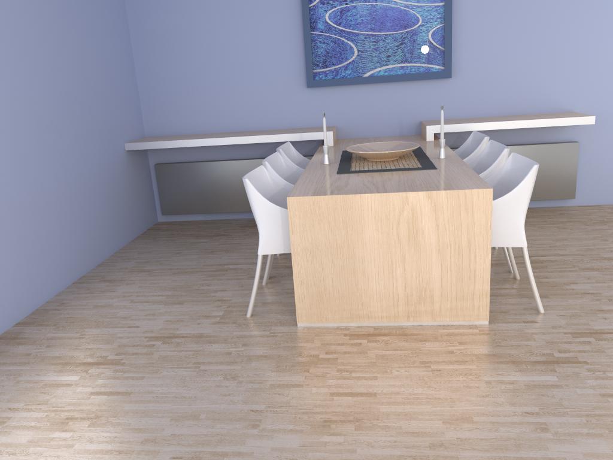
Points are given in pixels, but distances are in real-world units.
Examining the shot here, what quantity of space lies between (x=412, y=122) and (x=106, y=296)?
2.95 m

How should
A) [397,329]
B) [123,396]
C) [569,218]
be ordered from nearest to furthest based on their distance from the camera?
[123,396], [397,329], [569,218]

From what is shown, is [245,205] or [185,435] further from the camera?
[245,205]

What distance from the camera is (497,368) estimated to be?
235cm

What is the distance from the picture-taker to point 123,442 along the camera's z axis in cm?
204

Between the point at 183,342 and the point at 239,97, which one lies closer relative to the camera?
the point at 183,342

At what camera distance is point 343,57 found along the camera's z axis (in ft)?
15.1

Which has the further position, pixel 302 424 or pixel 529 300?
pixel 529 300

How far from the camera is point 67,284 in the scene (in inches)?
146

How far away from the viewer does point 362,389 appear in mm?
2263

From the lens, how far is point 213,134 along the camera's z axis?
4.87 m

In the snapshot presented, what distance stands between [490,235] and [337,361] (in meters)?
0.97

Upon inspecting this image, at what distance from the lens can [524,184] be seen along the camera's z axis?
2.68 metres

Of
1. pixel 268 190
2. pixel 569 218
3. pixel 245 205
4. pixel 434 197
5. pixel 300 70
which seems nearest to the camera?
pixel 434 197

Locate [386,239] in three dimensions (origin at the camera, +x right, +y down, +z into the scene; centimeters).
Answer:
(40, 5, 268)

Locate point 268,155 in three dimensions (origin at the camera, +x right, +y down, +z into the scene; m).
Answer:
(-0.36, -0.70, 5.00)

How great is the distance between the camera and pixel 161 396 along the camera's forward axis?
7.60 feet

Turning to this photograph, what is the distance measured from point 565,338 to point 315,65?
3.10m

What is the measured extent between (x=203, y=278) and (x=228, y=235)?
103cm

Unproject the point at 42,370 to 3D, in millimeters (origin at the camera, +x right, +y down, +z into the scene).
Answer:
(-1295, 690, 2608)

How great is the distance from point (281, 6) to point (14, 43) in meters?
2.23

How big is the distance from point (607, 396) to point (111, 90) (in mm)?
4088

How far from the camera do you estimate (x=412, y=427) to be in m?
2.00
